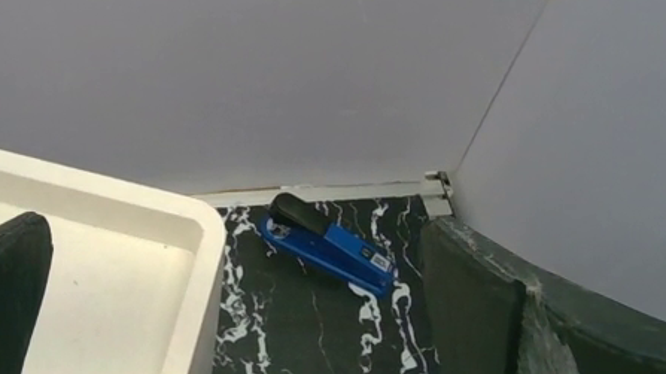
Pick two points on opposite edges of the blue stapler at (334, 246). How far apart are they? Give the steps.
Real span: about 14.8 cm
Edges: (268, 213), (393, 276)
Apparent span = sqrt((393 - 268)^2 + (276 - 213)^2) = 140 px
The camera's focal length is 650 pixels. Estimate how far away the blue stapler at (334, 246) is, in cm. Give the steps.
Depth = focal length * real span / apparent span = 650 * 14.8 / 140 = 68.7 cm
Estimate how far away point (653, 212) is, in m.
0.49
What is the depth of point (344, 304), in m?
0.68
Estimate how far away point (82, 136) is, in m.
0.65
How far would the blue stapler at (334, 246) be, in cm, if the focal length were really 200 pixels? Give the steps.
Depth = focal length * real span / apparent span = 200 * 14.8 / 140 = 21.1 cm
